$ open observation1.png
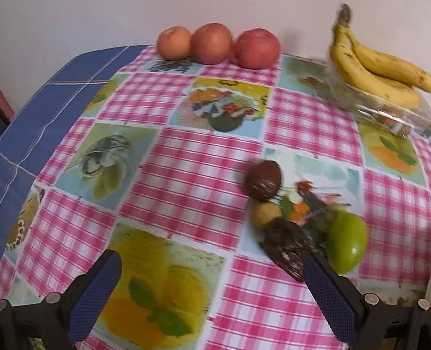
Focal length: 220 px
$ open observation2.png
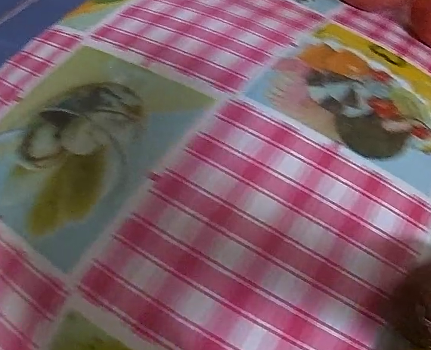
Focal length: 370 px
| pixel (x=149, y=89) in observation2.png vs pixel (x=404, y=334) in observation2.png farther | Pixel (x=149, y=89) in observation2.png. |
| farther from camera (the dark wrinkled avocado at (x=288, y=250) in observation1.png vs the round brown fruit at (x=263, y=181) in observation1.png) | The round brown fruit. |
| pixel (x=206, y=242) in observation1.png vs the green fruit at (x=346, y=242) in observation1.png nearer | The green fruit at (x=346, y=242) in observation1.png. |
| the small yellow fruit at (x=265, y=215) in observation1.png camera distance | 18.0 centimeters. |
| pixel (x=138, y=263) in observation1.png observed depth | 18.0 centimeters. |
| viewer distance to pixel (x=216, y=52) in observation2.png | 22.1 centimeters. |
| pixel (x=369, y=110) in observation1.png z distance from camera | 23.6 centimeters. |
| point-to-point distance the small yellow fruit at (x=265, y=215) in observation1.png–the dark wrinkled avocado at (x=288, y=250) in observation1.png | 3.8 centimeters. |
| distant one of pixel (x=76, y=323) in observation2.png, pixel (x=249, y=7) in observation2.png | Pixel (x=249, y=7) in observation2.png. |
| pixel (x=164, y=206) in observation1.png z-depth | 21.1 centimeters. |
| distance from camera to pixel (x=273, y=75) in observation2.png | 21.0 centimeters. |
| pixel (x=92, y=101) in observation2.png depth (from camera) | 20.1 centimeters. |
